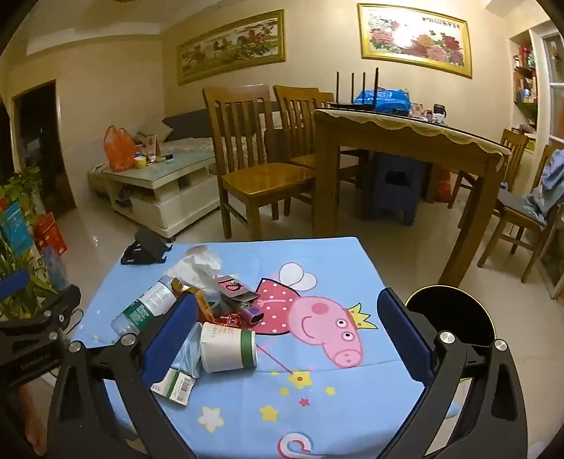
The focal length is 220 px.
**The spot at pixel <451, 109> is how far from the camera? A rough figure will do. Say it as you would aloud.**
One hundred forty-eight centimetres

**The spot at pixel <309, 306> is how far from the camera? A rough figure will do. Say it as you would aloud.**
Thirty-six centimetres

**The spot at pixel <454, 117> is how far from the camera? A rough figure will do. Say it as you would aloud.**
One hundred fifty centimetres

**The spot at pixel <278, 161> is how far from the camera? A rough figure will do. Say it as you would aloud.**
One hundred thirty-seven centimetres

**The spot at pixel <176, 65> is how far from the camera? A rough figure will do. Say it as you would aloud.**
Two hundred forty-eight centimetres

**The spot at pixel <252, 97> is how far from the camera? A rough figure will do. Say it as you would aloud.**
One hundred twelve centimetres

